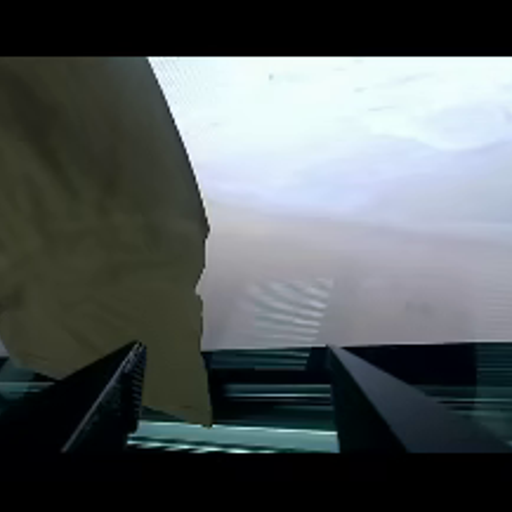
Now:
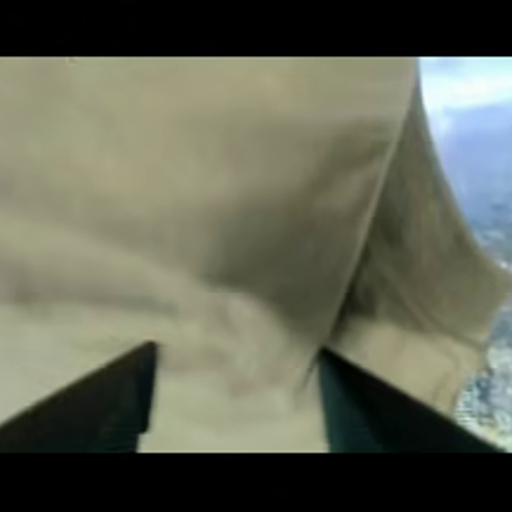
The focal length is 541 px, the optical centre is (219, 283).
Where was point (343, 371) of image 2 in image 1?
on the gripper
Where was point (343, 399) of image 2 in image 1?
on the gripper
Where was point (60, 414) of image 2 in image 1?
on the gripper
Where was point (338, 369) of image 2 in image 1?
on the gripper
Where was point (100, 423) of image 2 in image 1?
on the gripper
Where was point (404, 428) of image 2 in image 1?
on the gripper
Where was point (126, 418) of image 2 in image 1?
on the gripper
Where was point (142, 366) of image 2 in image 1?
on the gripper
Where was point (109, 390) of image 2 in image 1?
on the gripper
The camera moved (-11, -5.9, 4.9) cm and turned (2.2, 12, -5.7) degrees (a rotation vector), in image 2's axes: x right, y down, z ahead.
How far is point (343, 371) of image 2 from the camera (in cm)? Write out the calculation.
Same point in image 1: it moves with the camera, so can't triangulate
Depth by eye ≈ 14.1 cm
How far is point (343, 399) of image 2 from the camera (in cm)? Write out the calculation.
Same point in image 1: it moves with the camera, so can't triangulate
Depth by eye ≈ 13.3 cm
